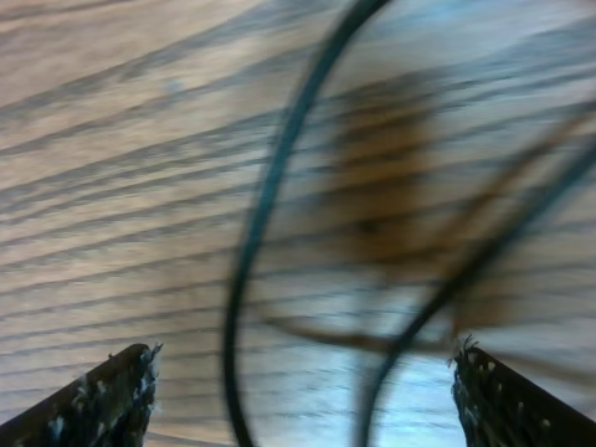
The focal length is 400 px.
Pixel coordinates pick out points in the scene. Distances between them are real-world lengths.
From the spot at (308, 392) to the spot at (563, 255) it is 77 mm.
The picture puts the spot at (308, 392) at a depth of 117 mm.
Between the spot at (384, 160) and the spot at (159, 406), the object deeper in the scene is the spot at (159, 406).
